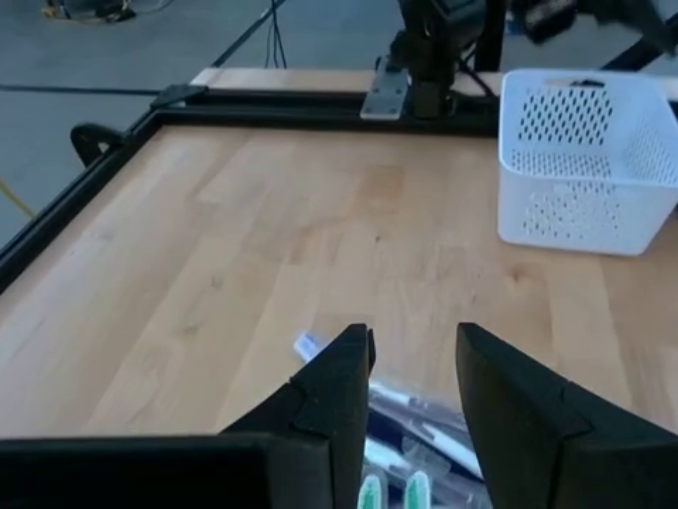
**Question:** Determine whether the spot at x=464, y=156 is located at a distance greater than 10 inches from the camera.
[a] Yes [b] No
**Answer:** a

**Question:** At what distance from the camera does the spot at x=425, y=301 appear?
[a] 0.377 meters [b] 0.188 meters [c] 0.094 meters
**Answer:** a

